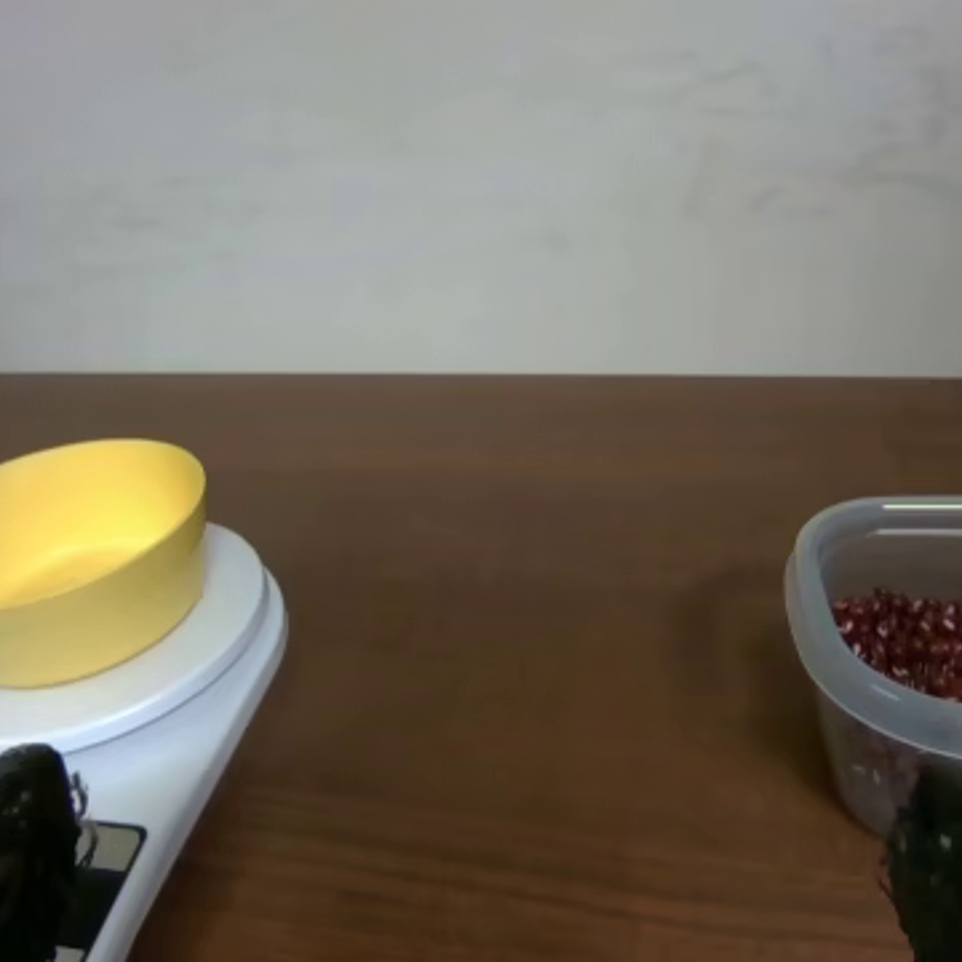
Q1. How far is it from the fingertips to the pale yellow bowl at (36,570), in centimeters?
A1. 34 centimeters

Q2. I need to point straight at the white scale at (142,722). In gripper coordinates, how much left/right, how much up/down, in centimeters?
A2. left 13 centimeters and down 13 centimeters

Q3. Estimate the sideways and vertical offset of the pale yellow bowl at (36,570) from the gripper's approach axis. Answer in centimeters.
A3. left 20 centimeters and down 12 centimeters

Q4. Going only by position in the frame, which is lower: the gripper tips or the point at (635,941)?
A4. the point at (635,941)

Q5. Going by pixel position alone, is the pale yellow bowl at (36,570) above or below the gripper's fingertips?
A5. above

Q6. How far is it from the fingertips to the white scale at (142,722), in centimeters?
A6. 25 centimeters

